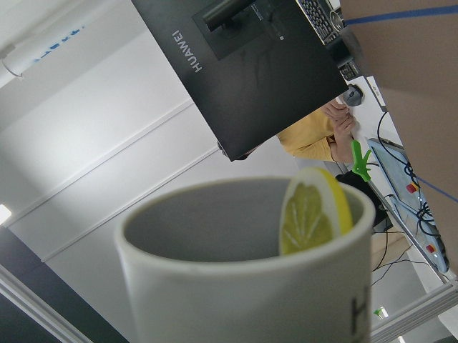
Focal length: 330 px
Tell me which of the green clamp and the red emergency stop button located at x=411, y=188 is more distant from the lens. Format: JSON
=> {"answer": "green clamp"}
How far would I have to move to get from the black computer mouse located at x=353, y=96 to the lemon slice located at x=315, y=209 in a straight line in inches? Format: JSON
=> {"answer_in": 41}
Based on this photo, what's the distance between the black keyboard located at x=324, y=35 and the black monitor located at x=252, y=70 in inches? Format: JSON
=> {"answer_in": 13}
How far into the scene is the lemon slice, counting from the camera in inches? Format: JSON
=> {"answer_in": 5}
